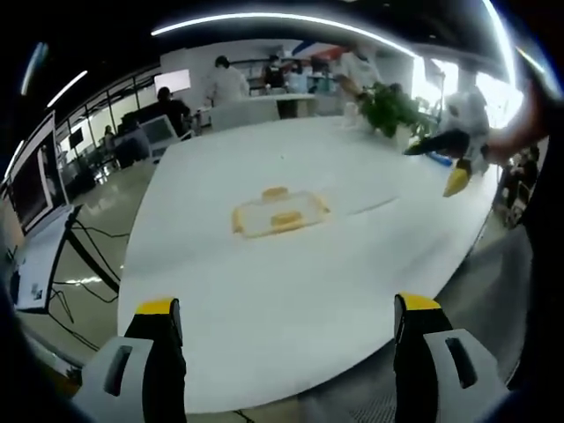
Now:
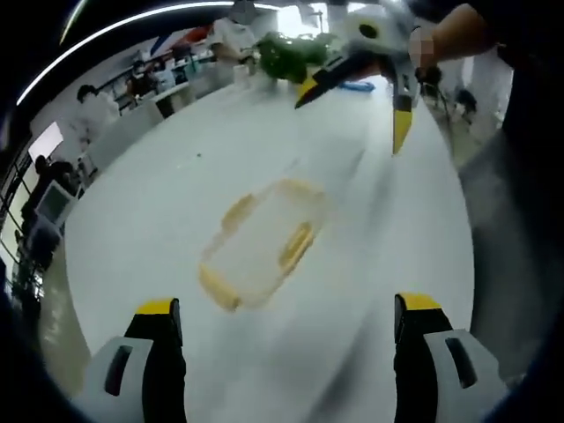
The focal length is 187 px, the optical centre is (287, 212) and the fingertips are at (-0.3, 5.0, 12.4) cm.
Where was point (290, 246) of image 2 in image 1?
[279, 216]
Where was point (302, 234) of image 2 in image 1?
[292, 216]
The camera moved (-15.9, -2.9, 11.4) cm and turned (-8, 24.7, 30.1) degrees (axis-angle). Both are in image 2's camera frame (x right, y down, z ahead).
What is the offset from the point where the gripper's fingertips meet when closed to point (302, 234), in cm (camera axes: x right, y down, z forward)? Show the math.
Same point in image 1: (292, 216)
Lens distortion: small
Corrected for the turn = (292, 216) rotated by (8, -24.7, -30.1) degrees = (205, 209)
Parallax in x = 205 - 302 = -97 px
Pixels from centre = 205 - 287 = -82 px
Depth = (focal length * move right - pixels from centre * move ahead) / parallax = (187 * (-15.9) - (-82) * 11.4) / (-97) = (-2973.3 - (-934.8)) / (-97) = -2038.5 / (-97) = 21.0 cm
Right of the camera = (x - centre x) * depth / focal length = (302 - 287) * 21.0 / 187 = 1.7 cm
Down from the camera = (y - centre y) * depth / focal length = (234 - 212) * 21.0 / 187 = 2.5 cm
From the fingertips = (right, down, depth) - fingertips = (1.7, 2.5, 21.0) - (-0.3, 5.0, 12.4) = (2.0, -2.5, 8.6) cm
Between the fingers? no
